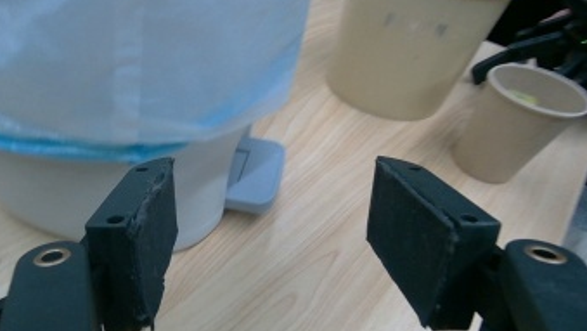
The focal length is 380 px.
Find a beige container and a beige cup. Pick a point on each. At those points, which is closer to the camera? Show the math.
Beige container: pixel (414, 30), depth ≈ 32.3 cm
Beige cup: pixel (527, 113), depth ≈ 28.0 cm
Comparison: 28.0 < 32.3
Closer to the camera: beige cup
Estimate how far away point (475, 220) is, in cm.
7.7
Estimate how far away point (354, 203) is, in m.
0.308
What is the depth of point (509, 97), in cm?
28.3
